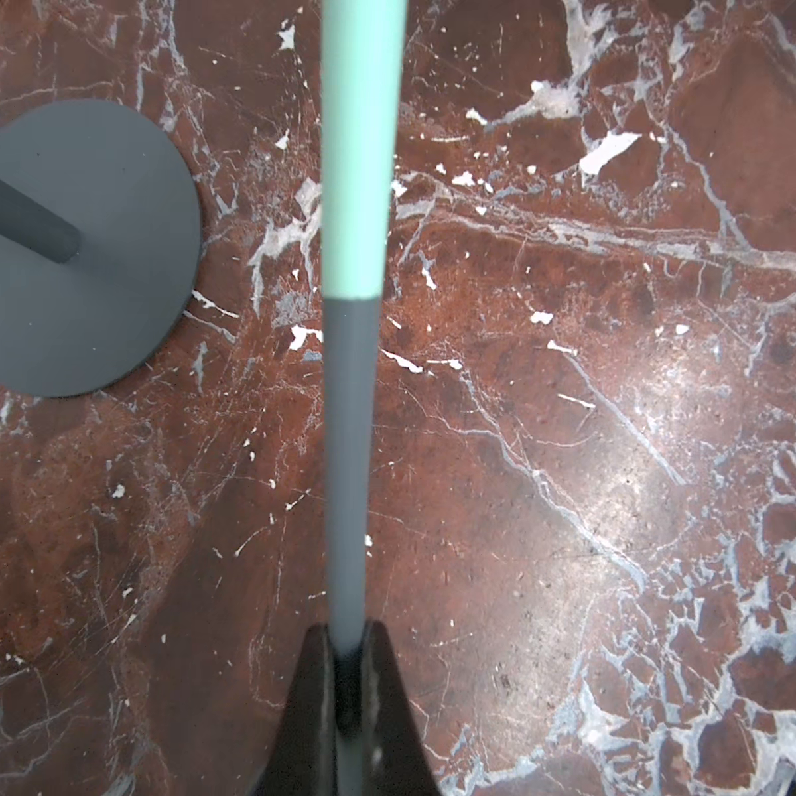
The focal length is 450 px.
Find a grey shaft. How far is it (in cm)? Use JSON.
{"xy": [349, 316], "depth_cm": 6.5}
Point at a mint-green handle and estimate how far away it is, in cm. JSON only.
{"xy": [367, 131], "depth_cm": 5.7}
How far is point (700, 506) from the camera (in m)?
0.177
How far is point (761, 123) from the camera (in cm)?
18.8
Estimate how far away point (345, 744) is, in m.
0.081
